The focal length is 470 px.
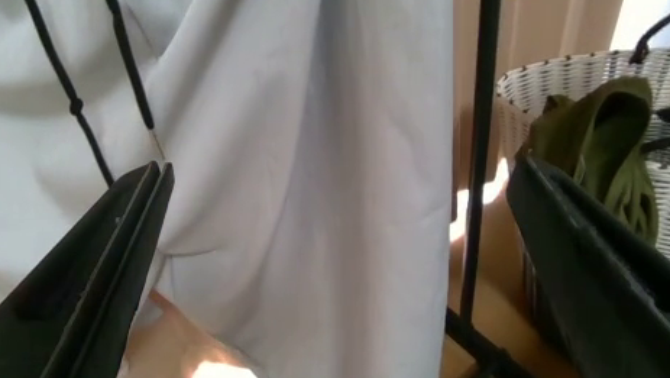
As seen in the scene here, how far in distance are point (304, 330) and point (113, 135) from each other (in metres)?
0.268

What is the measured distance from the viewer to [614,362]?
11.0cm

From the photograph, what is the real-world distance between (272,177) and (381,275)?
92 millimetres

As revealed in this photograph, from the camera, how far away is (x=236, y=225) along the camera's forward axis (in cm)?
31.7

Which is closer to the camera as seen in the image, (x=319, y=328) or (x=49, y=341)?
(x=49, y=341)

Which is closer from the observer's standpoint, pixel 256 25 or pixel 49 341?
pixel 49 341

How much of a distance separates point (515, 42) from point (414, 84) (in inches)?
27.28

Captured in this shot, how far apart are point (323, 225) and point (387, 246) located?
0.218 feet

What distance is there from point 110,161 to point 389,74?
0.175 meters

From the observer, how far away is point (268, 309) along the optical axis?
1.384 feet

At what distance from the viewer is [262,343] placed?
18.66 inches

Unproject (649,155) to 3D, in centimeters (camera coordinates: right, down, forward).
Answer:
(35.5, -3.8, 55.5)

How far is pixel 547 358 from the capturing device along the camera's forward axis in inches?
33.47

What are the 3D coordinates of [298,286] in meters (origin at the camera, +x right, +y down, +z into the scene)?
(-0.031, 0.082, 0.395)

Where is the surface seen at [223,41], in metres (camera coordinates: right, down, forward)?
(-0.054, -0.072, 0.225)

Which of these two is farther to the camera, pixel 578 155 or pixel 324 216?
pixel 578 155

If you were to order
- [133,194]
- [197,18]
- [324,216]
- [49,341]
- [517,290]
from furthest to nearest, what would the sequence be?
[517,290], [324,216], [197,18], [133,194], [49,341]

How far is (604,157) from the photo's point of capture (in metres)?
0.550

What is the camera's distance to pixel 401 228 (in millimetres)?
277

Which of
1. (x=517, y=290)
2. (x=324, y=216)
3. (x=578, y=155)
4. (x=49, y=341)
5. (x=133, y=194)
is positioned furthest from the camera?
(x=517, y=290)

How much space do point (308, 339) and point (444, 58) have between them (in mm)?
325

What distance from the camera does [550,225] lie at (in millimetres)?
140

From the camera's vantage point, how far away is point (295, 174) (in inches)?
11.91
